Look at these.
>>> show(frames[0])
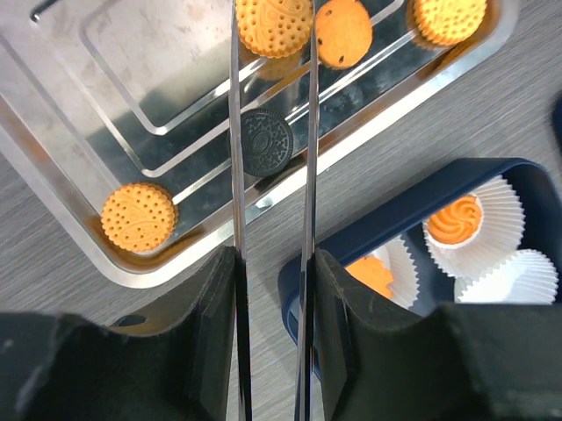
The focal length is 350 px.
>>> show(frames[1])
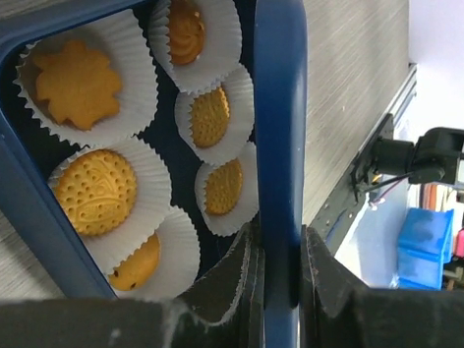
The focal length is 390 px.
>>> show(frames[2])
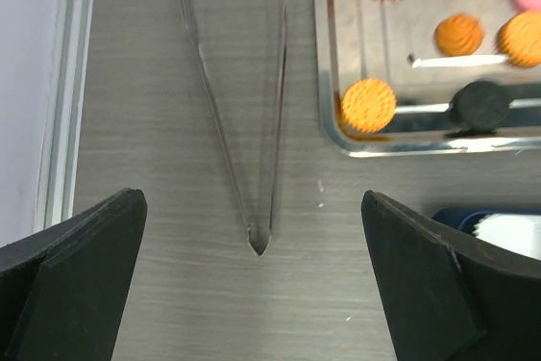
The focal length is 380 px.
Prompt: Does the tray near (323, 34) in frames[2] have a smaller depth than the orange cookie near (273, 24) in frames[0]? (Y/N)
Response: N.

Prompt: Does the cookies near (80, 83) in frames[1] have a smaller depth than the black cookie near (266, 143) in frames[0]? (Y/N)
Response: Y.

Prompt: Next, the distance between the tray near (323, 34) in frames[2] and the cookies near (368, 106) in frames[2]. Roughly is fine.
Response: Approximately 3 inches.

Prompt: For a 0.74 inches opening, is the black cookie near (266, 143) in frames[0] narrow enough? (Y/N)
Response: N.

